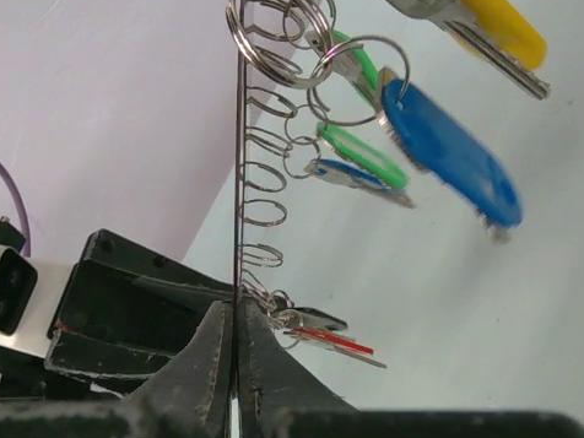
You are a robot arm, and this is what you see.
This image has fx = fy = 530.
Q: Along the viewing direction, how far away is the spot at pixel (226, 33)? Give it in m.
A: 0.868 meters
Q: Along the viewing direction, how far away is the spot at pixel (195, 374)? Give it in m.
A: 0.088 meters
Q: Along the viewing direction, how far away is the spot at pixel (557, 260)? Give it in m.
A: 0.406 meters
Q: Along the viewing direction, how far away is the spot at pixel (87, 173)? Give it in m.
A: 0.787 meters
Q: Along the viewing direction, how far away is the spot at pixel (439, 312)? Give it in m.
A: 0.456 meters
